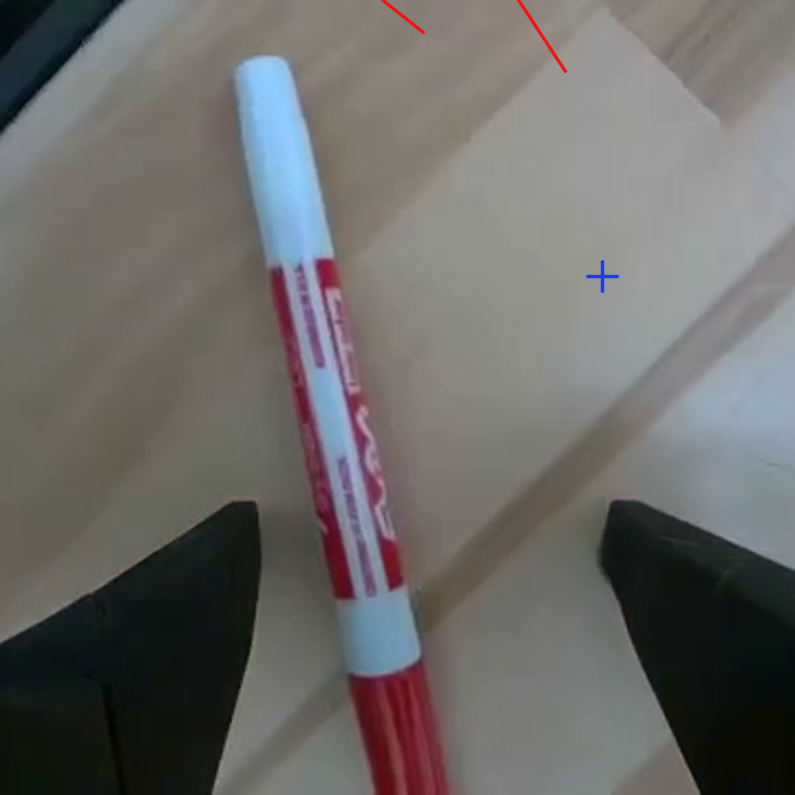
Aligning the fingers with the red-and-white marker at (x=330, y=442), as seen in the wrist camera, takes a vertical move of 1.6 centimetres up.
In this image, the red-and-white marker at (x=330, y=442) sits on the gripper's left.
